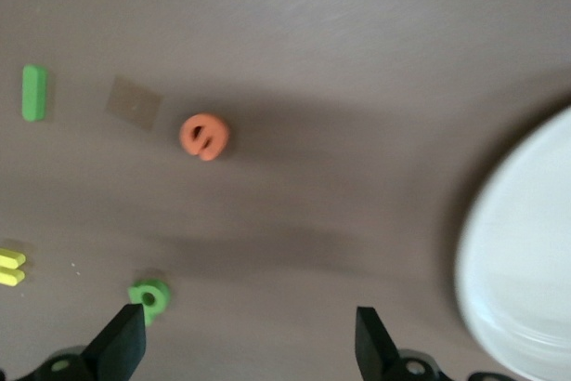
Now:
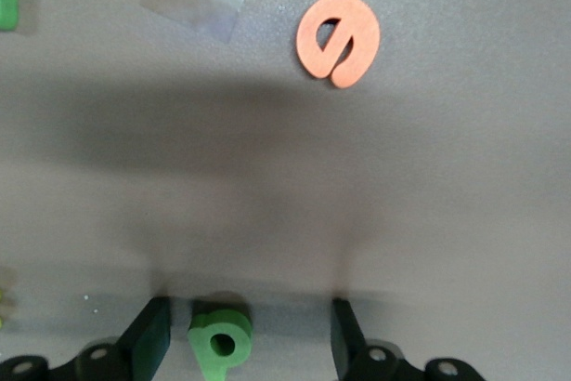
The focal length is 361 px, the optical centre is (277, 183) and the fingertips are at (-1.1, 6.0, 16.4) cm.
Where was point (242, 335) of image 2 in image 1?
[160, 294]
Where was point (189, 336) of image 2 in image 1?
[129, 291]
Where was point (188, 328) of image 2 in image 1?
[130, 287]
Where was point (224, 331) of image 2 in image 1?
[149, 291]
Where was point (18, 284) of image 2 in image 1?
[35, 254]
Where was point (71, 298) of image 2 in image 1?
[64, 265]
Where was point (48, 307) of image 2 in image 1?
[52, 268]
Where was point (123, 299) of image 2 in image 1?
[93, 267]
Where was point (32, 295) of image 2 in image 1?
[43, 260]
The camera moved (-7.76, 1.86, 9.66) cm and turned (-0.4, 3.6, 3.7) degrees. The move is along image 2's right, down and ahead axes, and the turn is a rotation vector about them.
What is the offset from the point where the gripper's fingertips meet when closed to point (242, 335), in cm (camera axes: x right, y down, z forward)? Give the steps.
Match in image 1: (160, 294)
Lens distortion: small
With the camera's turn undone = (160, 294) rotated by (0.4, -3.6, -3.7) degrees = (142, 302)
Parallax in x = 142 - 242 = -100 px
Pixels from centre = 142 - 277 = -135 px
Depth = (focal length * move right - pixels from centre * move ahead) / parallax = (361 * (-7.76) - (-135) * 9.66) / (-100) = (-2801.36 - (-1304.1)) / (-100) = -1497.26 / (-100) = 15.0 cm
Right of the camera = (x - centre x) * depth / focal length = (242 - 277) * 15.0 / 361 = -1.5 cm
Down from the camera = (y - centre y) * depth / focal length = (335 - 183) * 15.0 / 361 = 6.3 cm
From the fingertips = (right, down, depth) - fingertips = (-1.5, 6.3, 15.0) - (-1.1, 6.0, 16.4) = (-0.4, 0.3, -1.4) cm
Between the fingers? yes
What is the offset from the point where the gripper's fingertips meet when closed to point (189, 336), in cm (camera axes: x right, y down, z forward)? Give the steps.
Match in image 1: (129, 291)
Lens distortion: small
With the camera's turn undone = (129, 291) rotated by (0.4, -3.6, -3.7) degrees = (110, 302)
Parallax in x = 110 - 189 = -79 px
Pixels from centre = 110 - 277 = -167 px
Depth = (focal length * move right - pixels from centre * move ahead) / parallax = (361 * (-7.76) - (-167) * 9.66) / (-79) = (-2801.36 - (-1613.22)) / (-79) = -1188.14 / (-79) = 15.0 cm
Right of the camera = (x - centre x) * depth / focal length = (189 - 277) * 15.0 / 361 = -3.7 cm
Down from the camera = (y - centre y) * depth / focal length = (336 - 183) * 15.0 / 361 = 6.4 cm
From the fingertips = (right, down, depth) - fingertips = (-3.7, 6.4, 15.0) - (-1.1, 6.0, 16.4) = (-2.6, 0.4, -1.4) cm
Between the fingers? maybe
